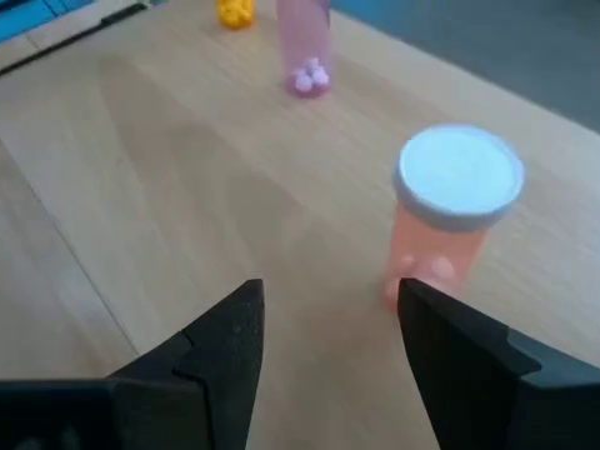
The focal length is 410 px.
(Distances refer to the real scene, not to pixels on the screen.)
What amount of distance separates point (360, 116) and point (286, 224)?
6.6 cm

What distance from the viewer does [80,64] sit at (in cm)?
23.3

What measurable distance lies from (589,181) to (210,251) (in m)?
0.15

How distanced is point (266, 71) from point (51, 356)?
0.811ft

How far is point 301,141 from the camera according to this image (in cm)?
17.8

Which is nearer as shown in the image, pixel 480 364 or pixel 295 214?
pixel 480 364

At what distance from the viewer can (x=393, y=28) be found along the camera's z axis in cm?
199.1

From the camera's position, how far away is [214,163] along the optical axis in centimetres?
17.6

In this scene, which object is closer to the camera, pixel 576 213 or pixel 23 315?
pixel 576 213

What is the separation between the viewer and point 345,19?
0.23m

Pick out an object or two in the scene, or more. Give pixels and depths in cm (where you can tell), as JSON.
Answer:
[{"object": "shelf", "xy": [143, 188], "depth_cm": 17.2}, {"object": "white cap", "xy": [454, 213]}]

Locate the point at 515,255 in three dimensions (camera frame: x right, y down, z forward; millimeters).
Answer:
(74, 11, 138)

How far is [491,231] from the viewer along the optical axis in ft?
0.47

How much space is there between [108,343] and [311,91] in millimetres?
227

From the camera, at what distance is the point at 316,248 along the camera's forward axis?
0.481 ft

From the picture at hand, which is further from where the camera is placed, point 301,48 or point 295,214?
point 301,48

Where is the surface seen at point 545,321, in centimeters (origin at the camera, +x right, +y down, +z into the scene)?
(7.6, 3.0, 12.4)

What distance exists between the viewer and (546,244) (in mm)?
139
